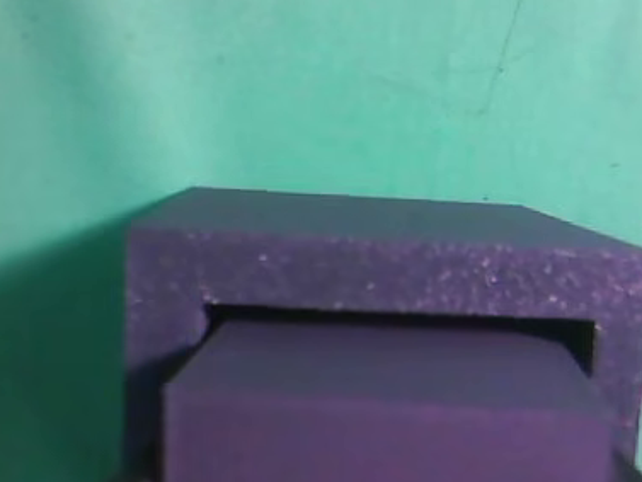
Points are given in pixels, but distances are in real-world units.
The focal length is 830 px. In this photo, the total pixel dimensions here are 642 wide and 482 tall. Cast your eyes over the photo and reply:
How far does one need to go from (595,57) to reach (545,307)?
0.349 ft

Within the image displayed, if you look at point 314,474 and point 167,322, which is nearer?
point 314,474

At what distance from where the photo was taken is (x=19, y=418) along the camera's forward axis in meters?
0.213

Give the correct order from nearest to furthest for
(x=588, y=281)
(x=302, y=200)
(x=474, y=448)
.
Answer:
(x=474, y=448) → (x=588, y=281) → (x=302, y=200)

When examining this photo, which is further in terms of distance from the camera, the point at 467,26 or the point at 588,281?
the point at 467,26

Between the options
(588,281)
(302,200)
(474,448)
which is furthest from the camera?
(302,200)

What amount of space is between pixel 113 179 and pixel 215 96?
0.032 meters

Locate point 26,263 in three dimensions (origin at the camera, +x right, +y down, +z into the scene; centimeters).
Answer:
(-7.1, 0.5, 20.8)

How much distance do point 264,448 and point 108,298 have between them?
0.123m

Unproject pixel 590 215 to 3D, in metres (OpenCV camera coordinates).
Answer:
(0.068, -0.007, 0.209)

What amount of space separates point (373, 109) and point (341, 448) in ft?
0.403

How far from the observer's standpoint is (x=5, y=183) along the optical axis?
206 mm

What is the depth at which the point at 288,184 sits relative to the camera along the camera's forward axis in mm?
205

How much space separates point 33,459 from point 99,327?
38 mm

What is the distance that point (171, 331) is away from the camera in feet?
0.409

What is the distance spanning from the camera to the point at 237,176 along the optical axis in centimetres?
20.5

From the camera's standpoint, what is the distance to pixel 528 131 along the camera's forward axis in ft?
0.674

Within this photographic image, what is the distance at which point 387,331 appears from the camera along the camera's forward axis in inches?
4.97

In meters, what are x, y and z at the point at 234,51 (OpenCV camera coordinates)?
(-0.020, -0.045, 0.202)

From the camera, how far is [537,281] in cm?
11.9

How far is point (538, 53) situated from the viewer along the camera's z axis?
20.3 cm

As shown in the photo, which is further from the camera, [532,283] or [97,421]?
[97,421]

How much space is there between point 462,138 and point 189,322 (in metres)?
0.104
